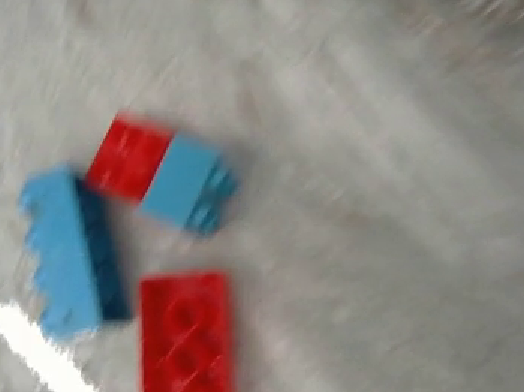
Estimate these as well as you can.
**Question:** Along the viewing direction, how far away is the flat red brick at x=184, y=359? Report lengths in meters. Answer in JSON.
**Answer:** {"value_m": 0.215}

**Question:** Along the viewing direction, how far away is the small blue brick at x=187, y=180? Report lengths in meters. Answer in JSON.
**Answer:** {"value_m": 0.219}

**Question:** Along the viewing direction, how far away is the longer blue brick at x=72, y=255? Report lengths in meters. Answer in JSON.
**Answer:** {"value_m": 0.218}

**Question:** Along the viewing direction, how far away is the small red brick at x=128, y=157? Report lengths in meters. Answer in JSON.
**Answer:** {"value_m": 0.233}

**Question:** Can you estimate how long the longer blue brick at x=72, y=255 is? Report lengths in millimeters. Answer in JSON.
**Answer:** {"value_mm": 63}

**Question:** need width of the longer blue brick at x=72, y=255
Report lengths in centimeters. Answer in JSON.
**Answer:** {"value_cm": 3.4}

